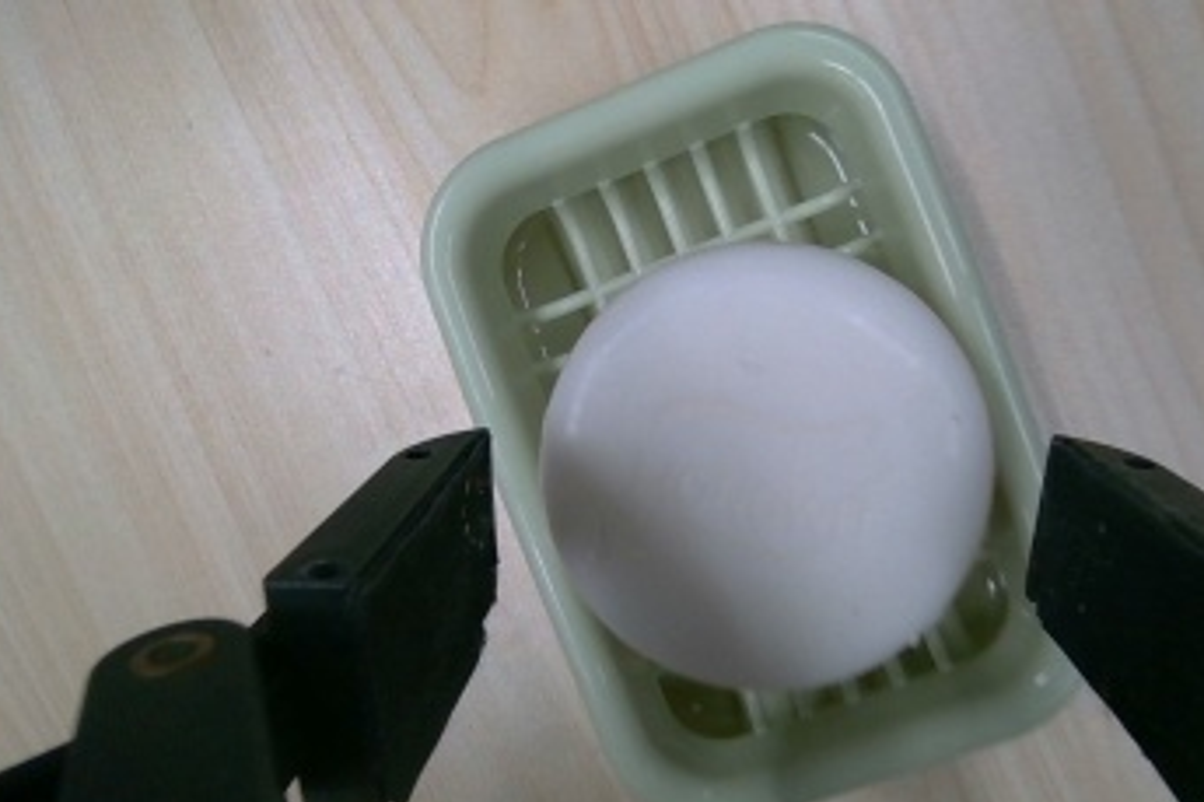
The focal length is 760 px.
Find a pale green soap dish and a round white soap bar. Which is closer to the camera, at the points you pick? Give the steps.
Pale green soap dish: at (474, 264), depth: about 12.6 cm
Round white soap bar: at (764, 460), depth: about 10.2 cm
Compare the depths: 10.2 < 12.6
Closer to the camera: round white soap bar
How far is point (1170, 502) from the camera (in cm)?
7.5
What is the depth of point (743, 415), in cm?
10.2
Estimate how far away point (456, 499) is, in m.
0.08
